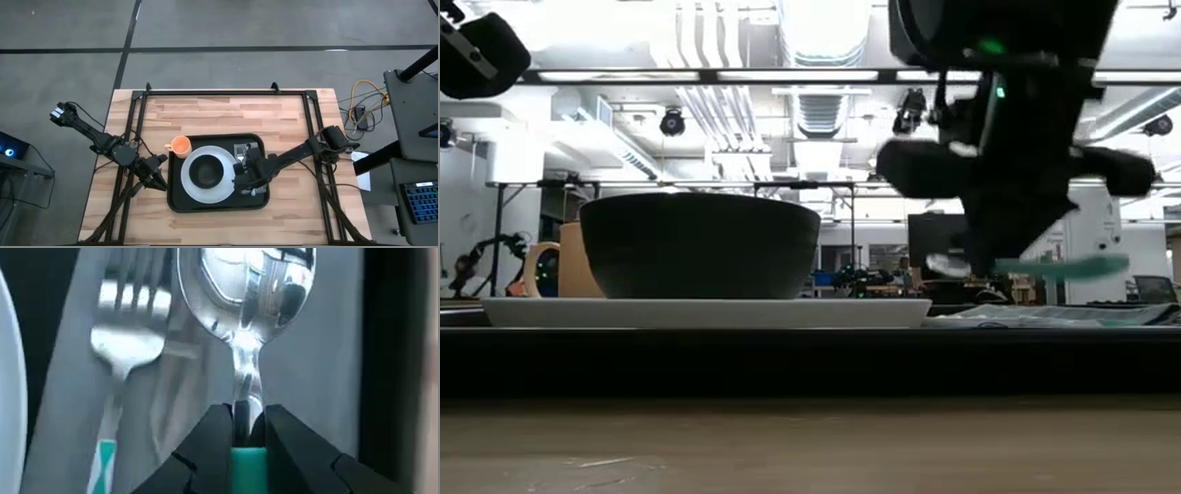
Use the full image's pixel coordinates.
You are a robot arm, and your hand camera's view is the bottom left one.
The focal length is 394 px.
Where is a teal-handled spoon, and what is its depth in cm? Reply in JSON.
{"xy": [247, 253], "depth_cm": 11.8}
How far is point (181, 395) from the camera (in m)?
0.165
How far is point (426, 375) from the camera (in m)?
0.180
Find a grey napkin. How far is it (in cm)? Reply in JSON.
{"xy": [328, 301], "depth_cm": 18.1}
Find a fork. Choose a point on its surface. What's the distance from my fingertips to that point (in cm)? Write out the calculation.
Where the fingertips would meet: at (257, 429), depth ≈ 10.9 cm
Fork: at (123, 325), depth ≈ 16.8 cm
Ahead = object depth - fingertip depth = 16.8 - 10.9 = 5.9 cm
Right of the fingertips ≈ -5.1 cm
Down from the fingertips ≈ -3.4 cm
Distance = √(ahead² + right² + down²) = √(5.9² + (-5.1)² + (-3.4)²) = 8.5 cm
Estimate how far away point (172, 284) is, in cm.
17.3
